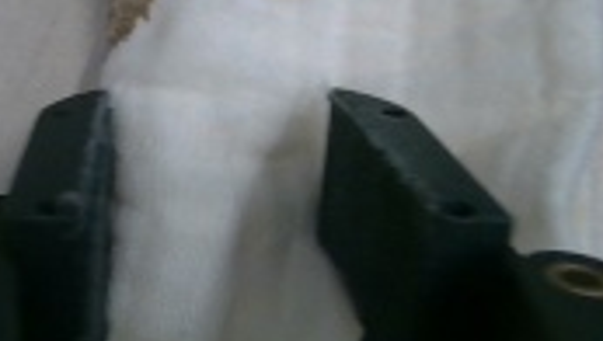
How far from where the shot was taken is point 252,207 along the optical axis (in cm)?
9.7

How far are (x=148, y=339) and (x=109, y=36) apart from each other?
45mm

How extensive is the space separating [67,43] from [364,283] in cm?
6.1

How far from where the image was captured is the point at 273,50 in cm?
10.1

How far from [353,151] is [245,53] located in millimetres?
21

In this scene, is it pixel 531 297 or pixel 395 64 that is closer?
pixel 531 297

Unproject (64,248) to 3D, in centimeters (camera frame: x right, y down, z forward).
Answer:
(-2.2, 0.7, 6.9)

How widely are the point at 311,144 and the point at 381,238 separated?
22 mm

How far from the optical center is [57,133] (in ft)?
0.272

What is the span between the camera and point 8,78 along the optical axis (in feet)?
0.367

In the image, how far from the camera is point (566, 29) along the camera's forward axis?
5.25 inches

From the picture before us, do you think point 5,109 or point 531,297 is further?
point 5,109

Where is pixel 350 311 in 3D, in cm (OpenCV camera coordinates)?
(0.5, 1.7, 9.8)

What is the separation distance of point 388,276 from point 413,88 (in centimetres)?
3.6

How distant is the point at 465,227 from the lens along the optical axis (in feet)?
0.244

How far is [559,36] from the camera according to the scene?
0.132m

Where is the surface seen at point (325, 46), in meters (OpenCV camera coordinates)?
(0.003, -0.017, 0.105)

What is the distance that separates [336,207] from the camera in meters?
0.095

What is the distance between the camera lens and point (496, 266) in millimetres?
76

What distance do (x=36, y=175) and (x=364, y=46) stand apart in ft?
0.172
